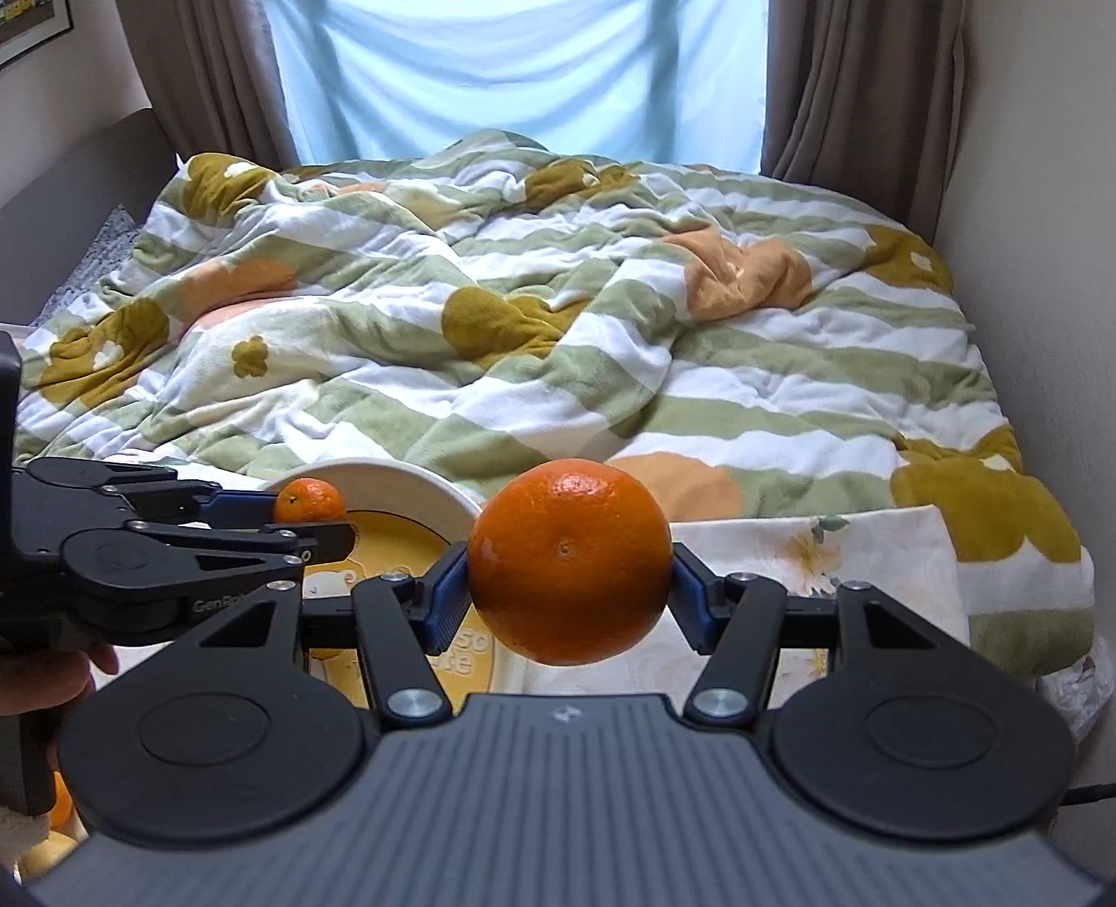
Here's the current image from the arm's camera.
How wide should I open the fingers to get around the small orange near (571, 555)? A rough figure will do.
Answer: about 2 inches
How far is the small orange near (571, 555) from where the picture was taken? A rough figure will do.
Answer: about 4 inches
